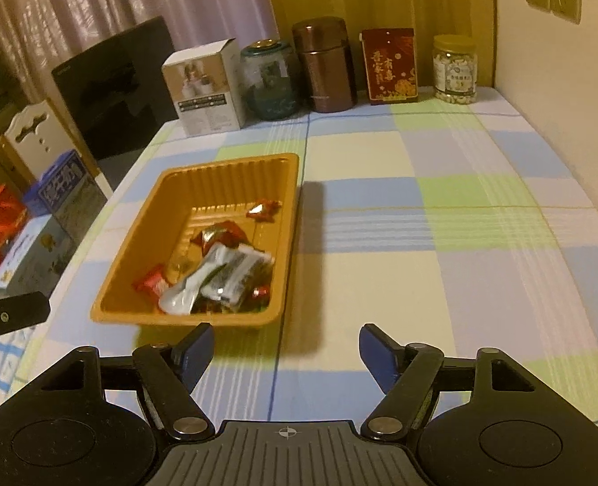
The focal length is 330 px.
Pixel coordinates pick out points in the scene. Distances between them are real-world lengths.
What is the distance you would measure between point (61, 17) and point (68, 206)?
4.288ft

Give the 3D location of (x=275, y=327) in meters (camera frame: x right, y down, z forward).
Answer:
(-0.024, 0.087, 0.337)

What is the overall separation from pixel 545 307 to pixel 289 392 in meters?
0.282

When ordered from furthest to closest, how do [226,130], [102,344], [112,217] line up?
[226,130]
[112,217]
[102,344]

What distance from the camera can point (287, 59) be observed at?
23.57 inches

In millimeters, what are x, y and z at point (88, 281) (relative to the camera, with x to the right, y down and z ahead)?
(-321, 57, 432)

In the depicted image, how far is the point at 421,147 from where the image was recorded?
51.8 cm

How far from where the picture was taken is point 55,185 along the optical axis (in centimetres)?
78.1

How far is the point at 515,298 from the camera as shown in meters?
0.299

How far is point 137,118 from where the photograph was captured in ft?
2.829

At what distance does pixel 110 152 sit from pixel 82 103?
20.1 centimetres

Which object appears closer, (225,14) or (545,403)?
(545,403)

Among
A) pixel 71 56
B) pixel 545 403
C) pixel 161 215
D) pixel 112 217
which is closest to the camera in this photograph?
pixel 545 403

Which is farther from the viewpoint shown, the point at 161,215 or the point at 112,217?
the point at 112,217

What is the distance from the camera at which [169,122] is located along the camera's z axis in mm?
788

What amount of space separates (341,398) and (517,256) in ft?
0.858

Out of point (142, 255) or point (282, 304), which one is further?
point (142, 255)

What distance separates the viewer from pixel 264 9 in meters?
1.226

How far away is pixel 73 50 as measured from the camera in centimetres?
129.9

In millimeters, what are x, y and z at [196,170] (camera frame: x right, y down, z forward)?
(-152, -108, 470)

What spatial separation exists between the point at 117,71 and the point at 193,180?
591 millimetres

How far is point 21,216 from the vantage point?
87.6cm

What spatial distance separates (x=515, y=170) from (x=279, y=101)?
0.469 metres
